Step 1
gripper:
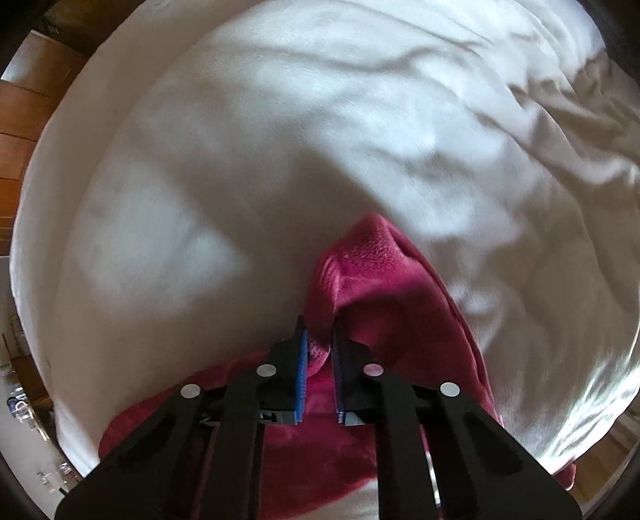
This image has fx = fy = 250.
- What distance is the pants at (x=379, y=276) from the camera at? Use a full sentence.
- The distance from the camera to the pants at (x=379, y=276) is 4.7 inches.
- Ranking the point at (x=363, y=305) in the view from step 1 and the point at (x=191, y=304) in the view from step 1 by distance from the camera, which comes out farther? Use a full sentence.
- Between the point at (x=191, y=304) in the view from step 1 and the point at (x=363, y=305) in the view from step 1, the one that lies farther from the camera is the point at (x=191, y=304) in the view from step 1.
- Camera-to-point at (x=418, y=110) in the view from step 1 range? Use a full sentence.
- The point at (x=418, y=110) in the view from step 1 has a depth from the camera of 5.0 inches.
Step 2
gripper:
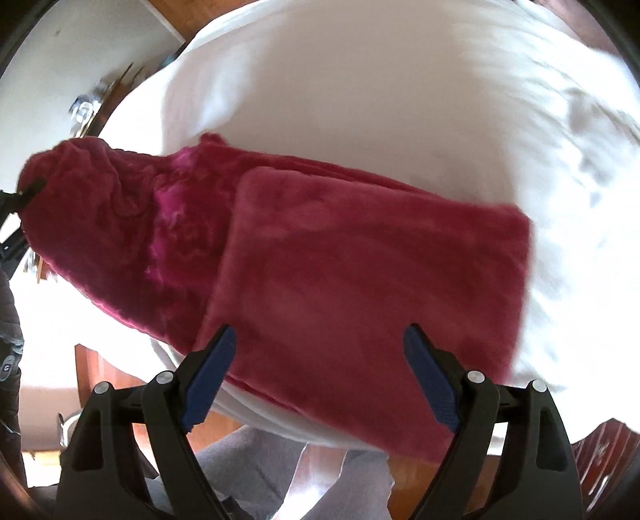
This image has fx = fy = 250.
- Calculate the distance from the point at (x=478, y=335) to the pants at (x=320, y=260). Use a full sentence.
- Measured in 3D, the distance from the point at (x=478, y=335) to the pants at (x=320, y=260) is 5.2 inches.
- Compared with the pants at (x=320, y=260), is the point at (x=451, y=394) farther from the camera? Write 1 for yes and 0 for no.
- 0
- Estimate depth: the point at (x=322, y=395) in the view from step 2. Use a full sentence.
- The point at (x=322, y=395) in the view from step 2 is at a depth of 6.9 inches.
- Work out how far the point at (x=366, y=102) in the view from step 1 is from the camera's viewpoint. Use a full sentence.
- The camera sees the point at (x=366, y=102) in the view from step 1 at a depth of 5.0 inches.
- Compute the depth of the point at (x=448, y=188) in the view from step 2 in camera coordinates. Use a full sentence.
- The camera sees the point at (x=448, y=188) in the view from step 2 at a depth of 7.9 inches.
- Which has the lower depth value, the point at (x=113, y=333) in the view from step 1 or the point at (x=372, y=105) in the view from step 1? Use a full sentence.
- Depth-wise, of the point at (x=113, y=333) in the view from step 1 and the point at (x=372, y=105) in the view from step 1, the nearer is the point at (x=372, y=105) in the view from step 1.
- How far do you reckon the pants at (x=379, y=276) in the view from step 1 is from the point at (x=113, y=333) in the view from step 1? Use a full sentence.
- The pants at (x=379, y=276) in the view from step 1 and the point at (x=113, y=333) in the view from step 1 are 8.8 inches apart.
